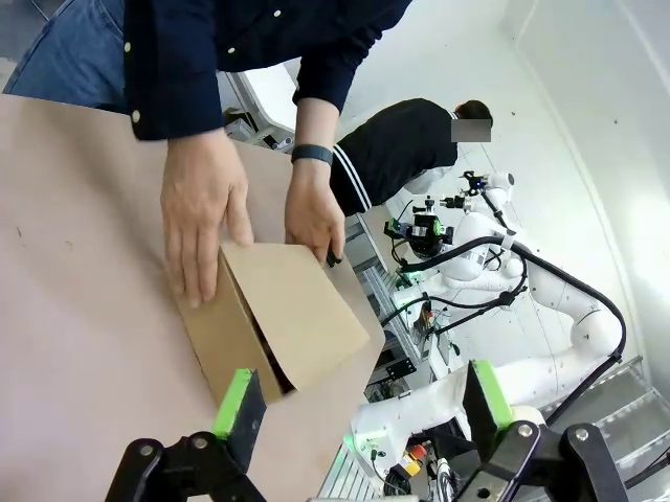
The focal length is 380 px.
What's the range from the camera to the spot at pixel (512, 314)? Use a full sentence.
Seen from the camera, the spot at pixel (512, 314) lies at a depth of 3.3 m.
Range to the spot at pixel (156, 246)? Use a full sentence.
In this image, the depth of the spot at pixel (156, 246) is roughly 0.4 m.
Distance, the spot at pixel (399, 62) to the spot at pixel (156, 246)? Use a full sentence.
distance from the spot at pixel (399, 62) to the spot at pixel (156, 246) is roughly 3.1 m
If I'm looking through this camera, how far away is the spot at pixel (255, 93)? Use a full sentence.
The spot at pixel (255, 93) has a depth from the camera of 1.0 m.
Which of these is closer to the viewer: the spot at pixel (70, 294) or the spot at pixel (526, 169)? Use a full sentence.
Comparing the spot at pixel (70, 294) with the spot at pixel (526, 169), the nearer to the camera is the spot at pixel (70, 294).
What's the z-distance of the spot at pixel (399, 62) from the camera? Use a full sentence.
The spot at pixel (399, 62) appears at a camera distance of 3.0 m.
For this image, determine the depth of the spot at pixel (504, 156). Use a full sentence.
The distance between the lens and the spot at pixel (504, 156) is 3.1 m.
